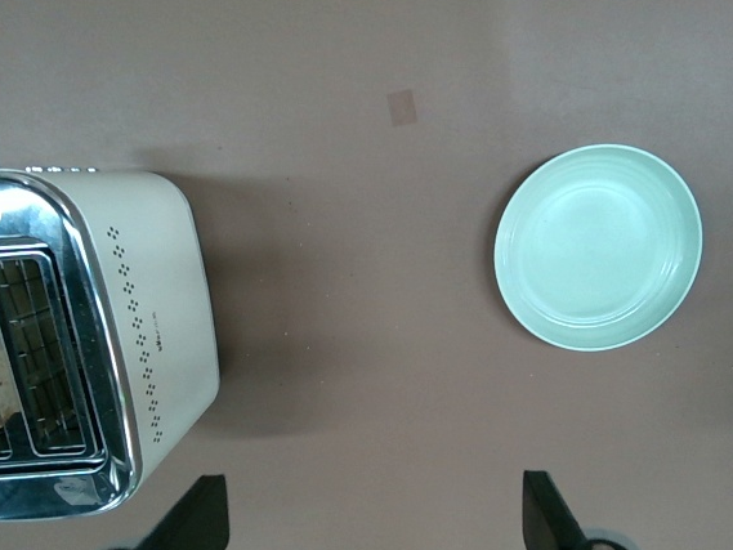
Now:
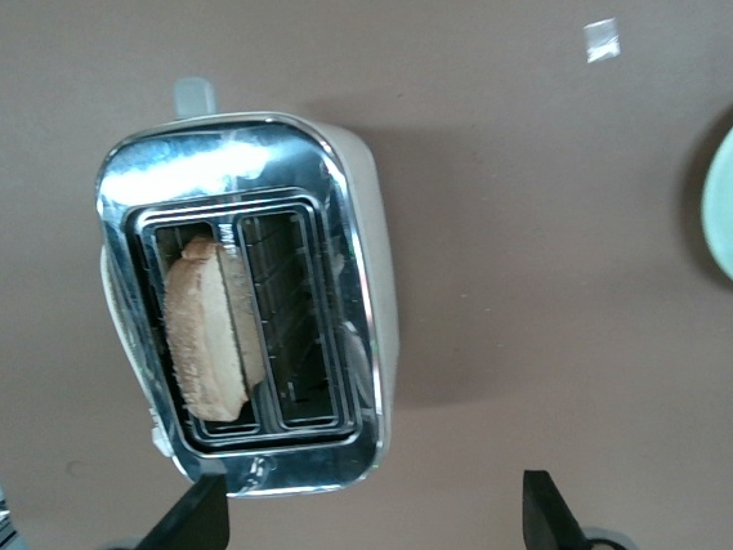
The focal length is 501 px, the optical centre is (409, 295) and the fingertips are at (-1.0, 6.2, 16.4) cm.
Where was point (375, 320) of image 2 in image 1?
[122, 357]
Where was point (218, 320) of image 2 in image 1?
out of view
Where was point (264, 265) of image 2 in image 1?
[32, 304]
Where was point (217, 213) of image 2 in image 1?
out of view
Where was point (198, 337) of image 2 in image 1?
out of view
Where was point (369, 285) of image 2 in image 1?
[112, 326]
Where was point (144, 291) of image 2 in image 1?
out of view
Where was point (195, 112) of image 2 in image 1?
out of view
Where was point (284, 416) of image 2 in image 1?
[37, 444]
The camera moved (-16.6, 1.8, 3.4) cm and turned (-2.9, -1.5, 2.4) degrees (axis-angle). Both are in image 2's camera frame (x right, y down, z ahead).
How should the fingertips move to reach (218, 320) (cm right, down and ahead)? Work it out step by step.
Match in image 1: out of view, so can't triangulate
Depth by eye ≈ 27.7 cm
Right of the camera = (x - centre x) * depth / focal length = (218 - 409) * 27.7 / 501 = -10.6 cm
Down from the camera = (y - centre y) * depth / focal length = (320 - 295) * 27.7 / 501 = 1.4 cm
Offset = (right, down, depth) - fingertips = (-10.6, 1.4, 27.7) - (-1.0, 6.2, 16.4) = (-9.6, -4.8, 11.3) cm
Between the fingers? no
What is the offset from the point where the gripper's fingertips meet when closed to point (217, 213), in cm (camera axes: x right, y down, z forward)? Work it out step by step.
Match in image 1: out of view, so can't triangulate
Depth by eye ≈ 28.1 cm
Right of the camera = (x - centre x) * depth / focal length = (217 - 409) * 28.1 / 501 = -10.8 cm
Down from the camera = (y - centre y) * depth / focal length = (213 - 295) * 28.1 / 501 = -4.6 cm
Offset = (right, down, depth) - fingertips = (-10.8, -4.6, 28.1) - (-1.0, 6.2, 16.4) = (-9.8, -10.8, 11.7) cm
Between the fingers? no
